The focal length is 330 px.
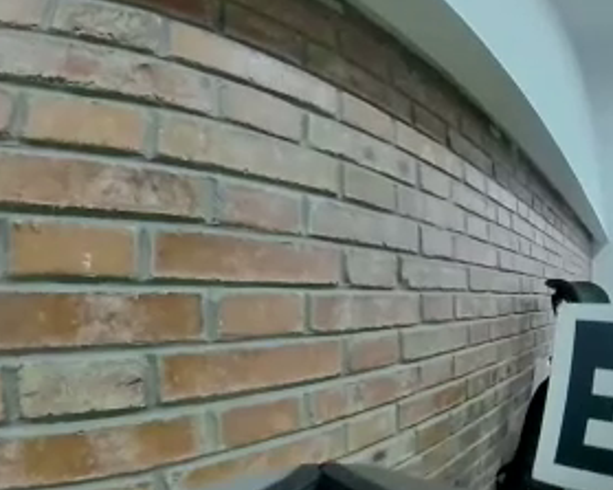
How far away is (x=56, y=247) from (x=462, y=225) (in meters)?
0.68

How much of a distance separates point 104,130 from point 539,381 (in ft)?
2.71

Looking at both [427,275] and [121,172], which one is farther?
[427,275]

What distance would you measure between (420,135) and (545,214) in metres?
0.91

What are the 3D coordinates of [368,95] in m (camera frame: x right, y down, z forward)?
(0.095, -0.238, 0.514)

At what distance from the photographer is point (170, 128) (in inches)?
12.50

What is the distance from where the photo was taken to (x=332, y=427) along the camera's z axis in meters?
0.39

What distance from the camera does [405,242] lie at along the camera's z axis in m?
0.53

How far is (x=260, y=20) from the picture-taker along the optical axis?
0.40 meters

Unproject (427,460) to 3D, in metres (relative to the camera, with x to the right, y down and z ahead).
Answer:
(0.229, 0.394, 0.512)

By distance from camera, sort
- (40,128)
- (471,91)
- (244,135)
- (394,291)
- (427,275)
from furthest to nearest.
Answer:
(471,91), (427,275), (394,291), (244,135), (40,128)

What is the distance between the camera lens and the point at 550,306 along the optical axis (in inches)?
43.75

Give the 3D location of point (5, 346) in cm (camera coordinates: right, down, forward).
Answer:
(-24.1, 7.0, 20.2)

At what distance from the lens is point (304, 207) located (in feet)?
1.34

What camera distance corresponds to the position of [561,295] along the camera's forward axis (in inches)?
33.16

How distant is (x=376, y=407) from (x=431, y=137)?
501 millimetres

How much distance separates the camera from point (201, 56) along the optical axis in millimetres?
347

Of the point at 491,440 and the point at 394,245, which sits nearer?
the point at 394,245

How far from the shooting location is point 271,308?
1.177 ft

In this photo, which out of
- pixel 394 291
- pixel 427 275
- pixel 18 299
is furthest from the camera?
pixel 427 275

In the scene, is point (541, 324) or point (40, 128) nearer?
point (40, 128)

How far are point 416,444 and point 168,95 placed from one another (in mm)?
627

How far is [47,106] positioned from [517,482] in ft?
2.65
